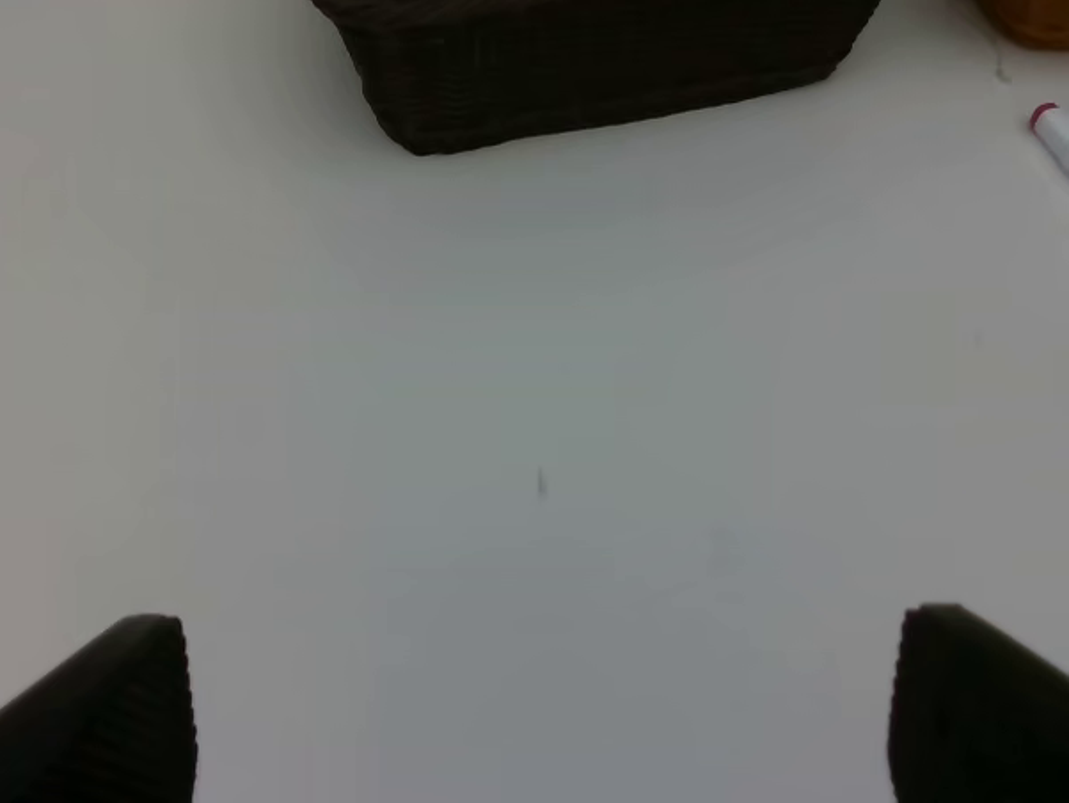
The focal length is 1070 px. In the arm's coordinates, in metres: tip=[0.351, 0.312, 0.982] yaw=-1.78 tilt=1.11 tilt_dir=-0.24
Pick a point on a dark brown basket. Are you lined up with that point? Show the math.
Dark brown basket: at (608, 48)
Spot straight below the gripper: below the picture
Error right in the picture: about 0.052 m
Error up in the picture: about 0.363 m
Picture right, in the arm's axes = (cos(yaw), sin(yaw)) = (cos(-1.78), sin(-1.78)) = (-0.208, -0.978)
Picture up, in the arm's axes = (-sin(yaw), cos(yaw)) = (0.978, -0.208)
Move = error right * picture right + error up * picture up = 0.052 * (-0.208, -0.978) + 0.363 * (0.978, -0.208) = (0.344, -0.126) m
New position = tip + move = (0.351, 0.312) + (0.344, -0.126) = (0.695, 0.186) m
Length of the move = sqrt(0.344^2 + (-0.126)^2) = 0.366 m
Lined up (within 0.02 m)? 0.366 >= 0.02, so no
